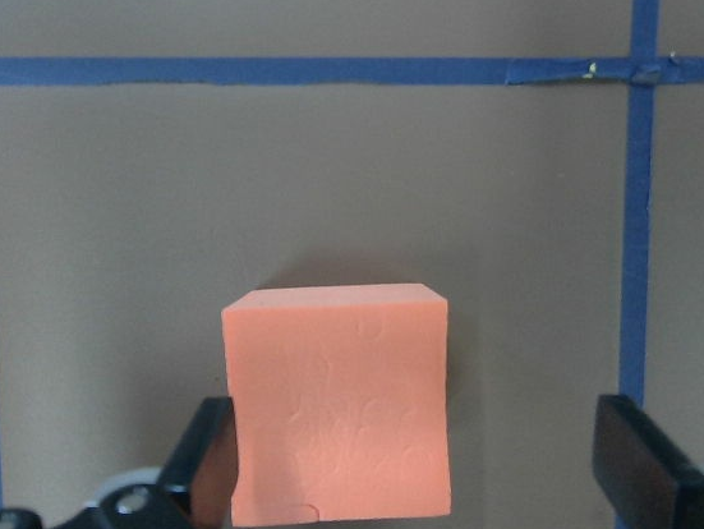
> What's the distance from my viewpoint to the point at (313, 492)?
Looks like 6.4 inches.
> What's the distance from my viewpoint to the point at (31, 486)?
Looks like 8.8 inches.
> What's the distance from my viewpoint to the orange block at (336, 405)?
Looks like 6.3 inches.
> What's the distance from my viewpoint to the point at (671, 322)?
Looks like 8.7 inches.
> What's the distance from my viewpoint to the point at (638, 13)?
Looks like 8.4 inches.
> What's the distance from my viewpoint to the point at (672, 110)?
Looks like 8.5 inches.
